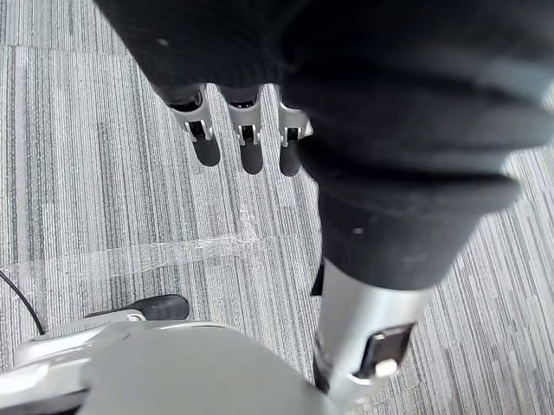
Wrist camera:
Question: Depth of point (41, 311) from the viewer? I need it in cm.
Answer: 46.3

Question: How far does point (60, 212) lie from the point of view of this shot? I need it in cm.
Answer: 49.9

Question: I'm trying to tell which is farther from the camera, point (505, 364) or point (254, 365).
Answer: point (505, 364)

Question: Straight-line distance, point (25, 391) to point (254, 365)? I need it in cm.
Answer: 8.6

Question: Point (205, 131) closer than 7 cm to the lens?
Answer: no

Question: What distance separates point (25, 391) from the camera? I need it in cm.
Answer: 9.5

